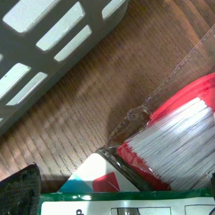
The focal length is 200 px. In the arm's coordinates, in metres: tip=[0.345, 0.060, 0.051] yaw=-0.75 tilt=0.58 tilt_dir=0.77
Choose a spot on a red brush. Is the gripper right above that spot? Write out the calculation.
Red brush: pixel (185, 142)
Where the gripper would land: (122, 159)
Gap right in the image ≈ 0.046 m
Gap up in the image ≈ 0.013 m
Image right, in the arm's axes = (cos(yaw), sin(yaw)) = (cos(-0.75), sin(-0.75)) = (0.732, -0.682)
Image up, in the arm's axes = (-sin(yaw), cos(yaw)) = (0.682, 0.732)
Move = gap right × image right + gap up × image up = 0.046 × (0.732, -0.682) + 0.013 × (0.682, 0.732) = (0.043, -0.022) m
Target = tip + move = (0.345, 0.060) + (0.043, -0.022) = (0.388, 0.038) m
Distance to move = √(0.043² + (-0.022)²) = 0.048 m
Lined up (within 0.02 m)? 0.048 ≥ 0.02, so no
